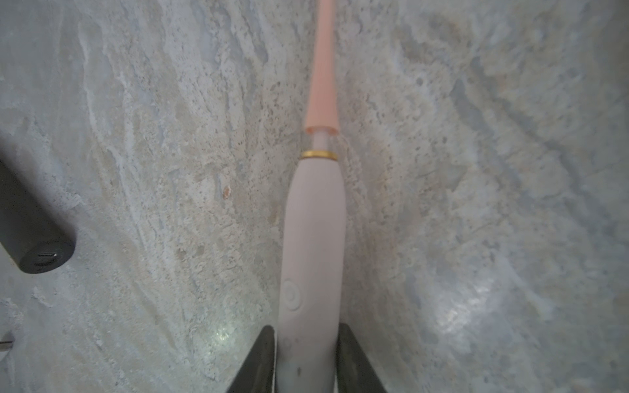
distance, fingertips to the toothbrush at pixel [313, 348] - 2.2 centimeters.
